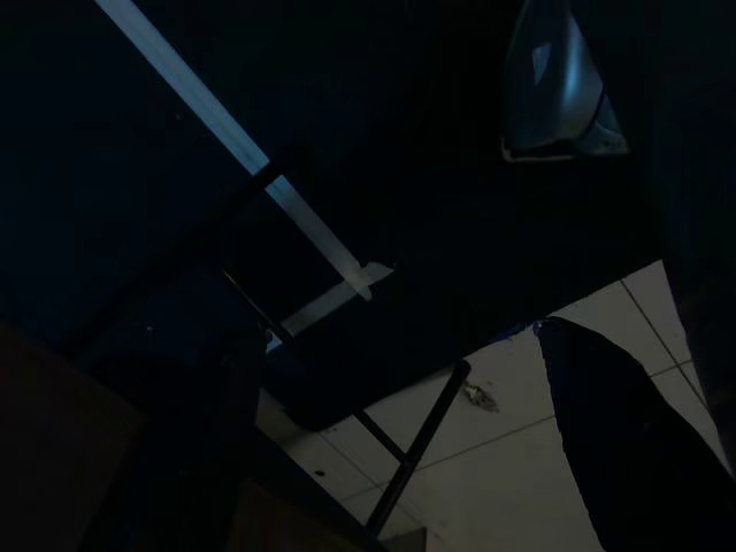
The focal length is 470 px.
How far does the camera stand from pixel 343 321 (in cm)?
81.2

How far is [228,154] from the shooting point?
69.8 cm

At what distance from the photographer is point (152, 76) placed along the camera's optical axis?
662 millimetres

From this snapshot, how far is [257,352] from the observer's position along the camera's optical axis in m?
0.10

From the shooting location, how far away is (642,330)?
0.70 meters

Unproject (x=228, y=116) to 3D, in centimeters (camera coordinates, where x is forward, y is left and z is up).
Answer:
(67.2, 20.6, 22.7)

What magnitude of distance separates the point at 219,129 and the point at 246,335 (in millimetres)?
655

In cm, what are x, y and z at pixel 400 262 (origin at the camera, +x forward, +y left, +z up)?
(74.9, -4.6, 1.9)

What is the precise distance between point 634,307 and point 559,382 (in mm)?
678

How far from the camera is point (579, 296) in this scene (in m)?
0.69

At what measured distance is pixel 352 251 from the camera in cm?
75.1

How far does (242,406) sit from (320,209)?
0.65 m

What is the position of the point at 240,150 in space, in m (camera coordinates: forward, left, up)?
(0.691, 0.193, 0.184)

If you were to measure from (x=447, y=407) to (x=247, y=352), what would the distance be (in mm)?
757

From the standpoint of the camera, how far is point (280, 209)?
728mm

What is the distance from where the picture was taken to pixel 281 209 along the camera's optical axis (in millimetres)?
728

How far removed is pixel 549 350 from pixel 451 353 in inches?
28.53
